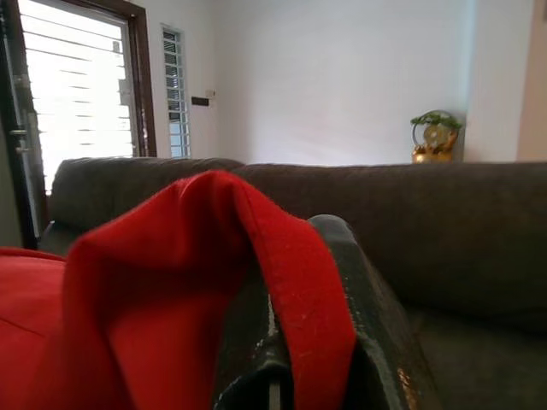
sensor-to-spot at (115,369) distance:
7.6 centimetres.
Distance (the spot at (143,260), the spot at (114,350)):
2.1 centimetres.
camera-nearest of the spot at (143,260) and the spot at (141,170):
The spot at (143,260).
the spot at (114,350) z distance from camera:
7.8 centimetres.
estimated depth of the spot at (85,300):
7.8 centimetres.
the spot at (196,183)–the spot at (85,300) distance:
3.7 centimetres.
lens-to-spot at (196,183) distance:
7.4 centimetres.
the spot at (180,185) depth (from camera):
7.6 centimetres.
